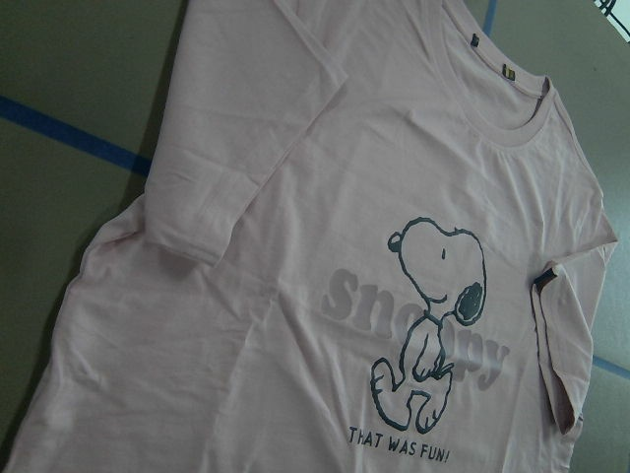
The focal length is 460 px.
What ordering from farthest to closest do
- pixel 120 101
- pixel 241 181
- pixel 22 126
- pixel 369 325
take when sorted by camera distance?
1. pixel 369 325
2. pixel 241 181
3. pixel 120 101
4. pixel 22 126

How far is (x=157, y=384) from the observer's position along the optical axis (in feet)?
0.821

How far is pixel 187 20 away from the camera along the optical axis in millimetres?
268

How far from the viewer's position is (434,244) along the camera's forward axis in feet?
1.227

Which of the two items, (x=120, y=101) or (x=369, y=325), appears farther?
(x=369, y=325)

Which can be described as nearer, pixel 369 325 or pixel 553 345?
pixel 369 325

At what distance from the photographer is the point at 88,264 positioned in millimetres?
233

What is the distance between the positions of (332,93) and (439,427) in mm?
273

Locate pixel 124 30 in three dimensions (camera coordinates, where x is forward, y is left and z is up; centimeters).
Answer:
(24.9, 10.4, 11.4)

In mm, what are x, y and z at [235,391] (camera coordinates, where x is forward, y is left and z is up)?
(275, 48, -92)

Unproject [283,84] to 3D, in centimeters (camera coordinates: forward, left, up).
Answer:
(30.1, 2.1, 10.2)

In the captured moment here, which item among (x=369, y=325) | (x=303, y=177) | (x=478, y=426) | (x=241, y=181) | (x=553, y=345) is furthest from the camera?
(x=553, y=345)

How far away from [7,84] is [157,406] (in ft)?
0.588

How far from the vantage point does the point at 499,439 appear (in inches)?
16.16

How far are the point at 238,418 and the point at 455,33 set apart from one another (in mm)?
352

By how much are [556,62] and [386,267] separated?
324 millimetres

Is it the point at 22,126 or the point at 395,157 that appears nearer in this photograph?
the point at 22,126

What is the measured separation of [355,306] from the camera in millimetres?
328

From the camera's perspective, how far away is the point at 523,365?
433 millimetres

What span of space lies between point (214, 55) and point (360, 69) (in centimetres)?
11.4

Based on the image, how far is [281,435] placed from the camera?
291mm

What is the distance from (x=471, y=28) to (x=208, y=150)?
0.279 metres

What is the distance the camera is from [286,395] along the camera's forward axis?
294 mm
